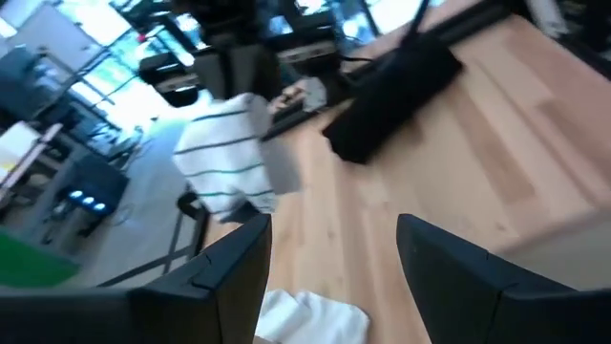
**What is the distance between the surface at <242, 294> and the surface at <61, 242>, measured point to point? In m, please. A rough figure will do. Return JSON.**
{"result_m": 3.95}

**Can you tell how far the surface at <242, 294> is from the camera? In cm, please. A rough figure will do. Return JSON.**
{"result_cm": 7}

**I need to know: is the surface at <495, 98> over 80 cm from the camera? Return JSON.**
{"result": false}

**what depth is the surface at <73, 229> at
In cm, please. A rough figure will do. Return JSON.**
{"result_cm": 323}

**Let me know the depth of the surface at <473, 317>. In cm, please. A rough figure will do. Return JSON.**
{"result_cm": 7}

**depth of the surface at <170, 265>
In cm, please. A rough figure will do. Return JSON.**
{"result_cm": 213}

